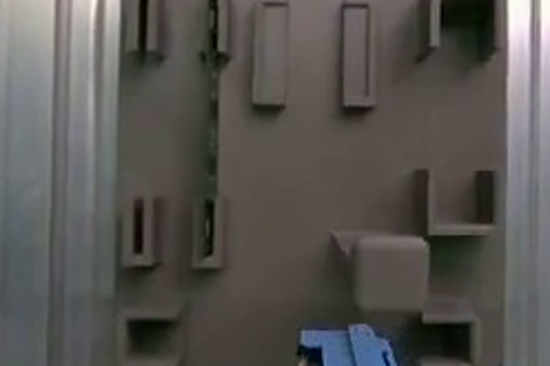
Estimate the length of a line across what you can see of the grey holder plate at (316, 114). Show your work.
Real span ≈ 19.8 cm
Edge pixels: (121, 169), (503, 174)
Span in pixels = sqrt((503 - 121)^2 + (174 - 169)^2) = 382 px
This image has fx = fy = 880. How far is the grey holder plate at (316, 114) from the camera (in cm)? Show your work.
Depth = focal length * real span / span in pixels = 880 * 19.8 / 382 = 45.6 cm
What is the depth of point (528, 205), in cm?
48.2
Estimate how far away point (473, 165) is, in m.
0.47
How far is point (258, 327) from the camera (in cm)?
46.5
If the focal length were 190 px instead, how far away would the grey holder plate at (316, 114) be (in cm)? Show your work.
Depth = focal length * real span / span in pixels = 190 * 19.8 / 382 = 9.8 cm
